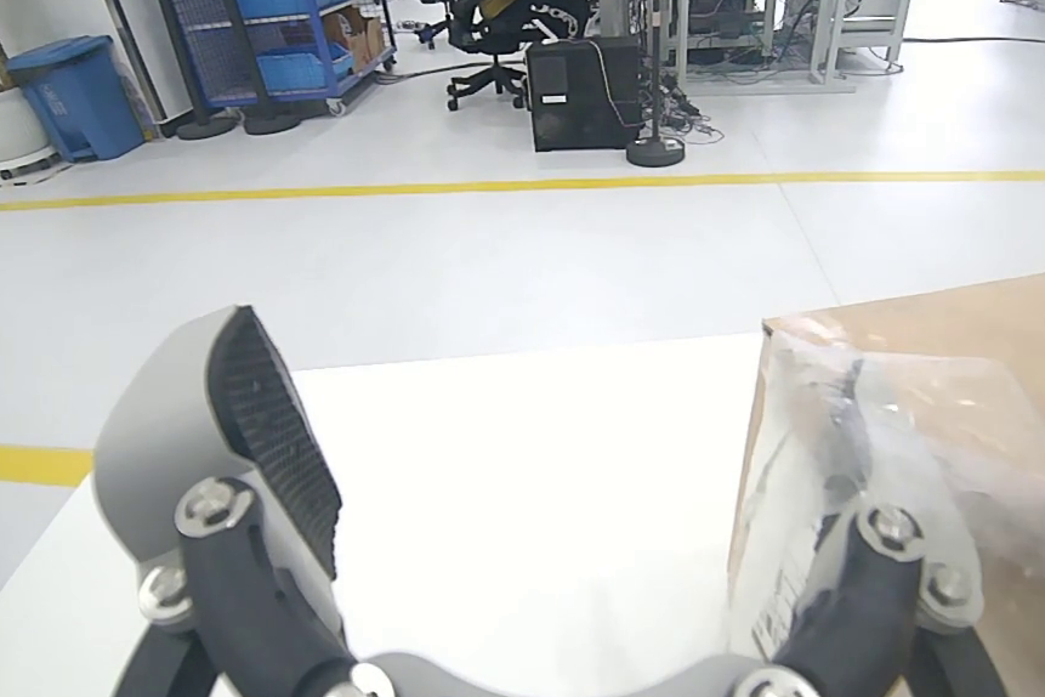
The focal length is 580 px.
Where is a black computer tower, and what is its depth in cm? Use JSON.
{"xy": [585, 102], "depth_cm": 255.2}
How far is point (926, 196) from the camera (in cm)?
209.6
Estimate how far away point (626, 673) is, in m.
0.281
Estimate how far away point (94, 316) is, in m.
1.780
